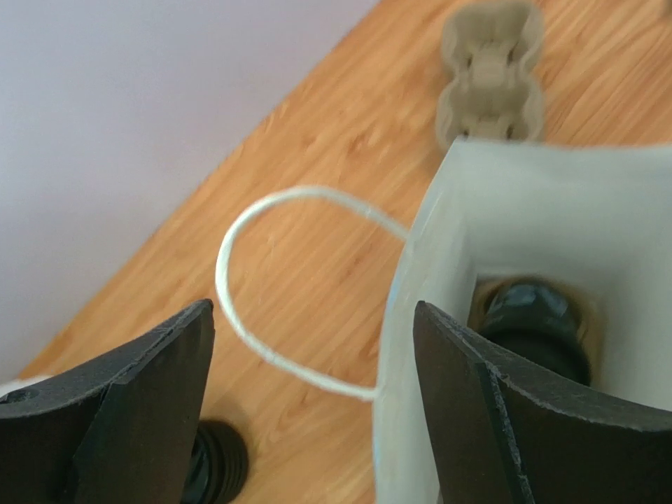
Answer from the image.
The vector from the surface at [116, 141] to the surface at [145, 297] has a length of 0.21 metres.
The surface at [577, 286] is at a depth of 0.38 metres.
Of the surface at [642, 105] and the surface at [559, 403], the more distant from the viewpoint is the surface at [642, 105].
The 3D distance between the surface at [542, 409] and the surface at [642, 105] comes to 0.56 metres.
The surface at [145, 297] lies at roughly 0.60 metres from the camera.
